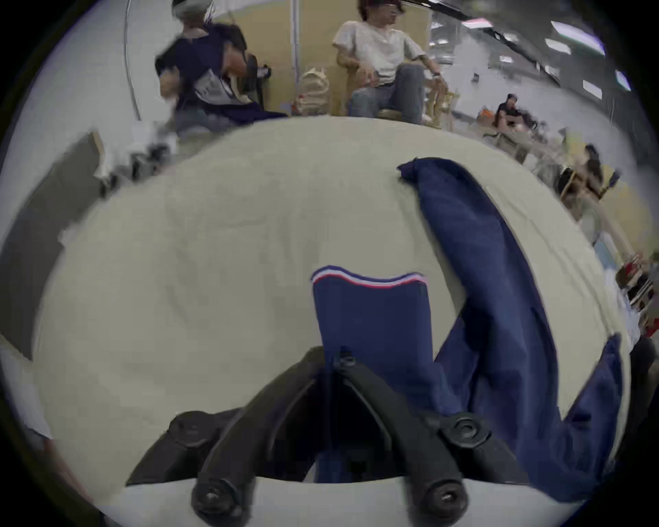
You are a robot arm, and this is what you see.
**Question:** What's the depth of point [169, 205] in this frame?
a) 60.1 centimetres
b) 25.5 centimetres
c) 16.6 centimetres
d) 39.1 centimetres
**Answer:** b) 25.5 centimetres

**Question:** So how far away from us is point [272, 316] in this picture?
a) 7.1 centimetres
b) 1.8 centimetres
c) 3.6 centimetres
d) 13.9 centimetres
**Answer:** d) 13.9 centimetres

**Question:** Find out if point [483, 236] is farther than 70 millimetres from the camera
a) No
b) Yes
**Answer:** b) Yes

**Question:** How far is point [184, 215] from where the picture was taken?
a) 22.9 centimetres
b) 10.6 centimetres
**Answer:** a) 22.9 centimetres

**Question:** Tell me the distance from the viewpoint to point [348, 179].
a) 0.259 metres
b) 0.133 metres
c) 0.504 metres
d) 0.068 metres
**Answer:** a) 0.259 metres

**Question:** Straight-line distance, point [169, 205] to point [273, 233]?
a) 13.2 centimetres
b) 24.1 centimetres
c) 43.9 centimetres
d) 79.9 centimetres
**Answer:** b) 24.1 centimetres

